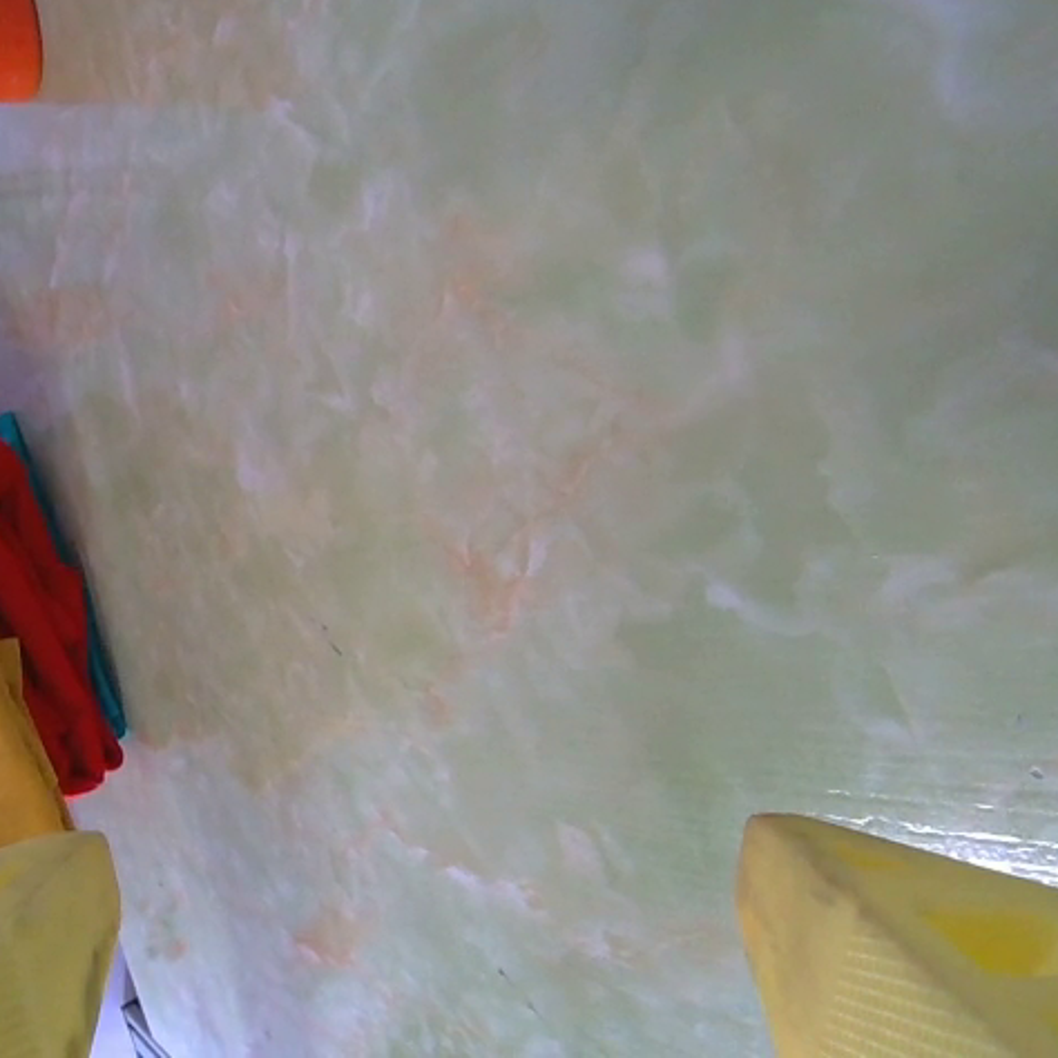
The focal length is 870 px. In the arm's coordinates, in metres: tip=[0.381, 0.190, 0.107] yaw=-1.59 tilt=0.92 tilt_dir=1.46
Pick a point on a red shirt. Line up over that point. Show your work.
Red shirt: pixel (25, 568)
Going straight down, the gripper lands at: (853, 616)
Error right in the picture ≈ -0.414 m
Error up in the picture ≈ -0.115 m (measured parallel to the ground, though from here the point appears above the landing spot)
Picture right, in the arm's axes = (cos(yaw), sin(yaw)) = (cos(-1.59), sin(-1.59)) = (-0.019, -1.000)
Picture up, in the arm's axes = (-sin(yaw), cos(yaw)) = (1.000, -0.019)
Move = error right · picture right + error up · picture up = -0.414 · (-0.019, -1.000) + (-0.115) · (1.000, -0.019) = (-0.107, 0.416) m
Goal = tip + move = (0.381, 0.190) + (-0.107, 0.416) = (0.274, 0.606) m
Length of the move = √((-0.107)² + 0.416²) = 0.430 m
Already lined up (within 0.02 m)? 0.430 ≥ 0.02, so no
